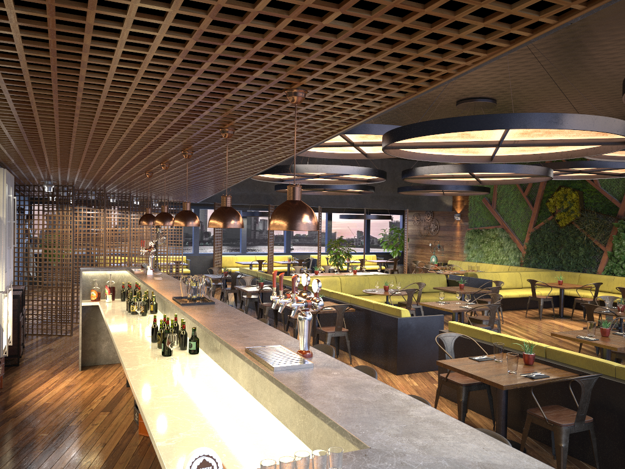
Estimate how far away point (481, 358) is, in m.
5.391
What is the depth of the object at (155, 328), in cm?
505.9
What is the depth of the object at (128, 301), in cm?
684.2
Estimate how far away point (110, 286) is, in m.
7.618
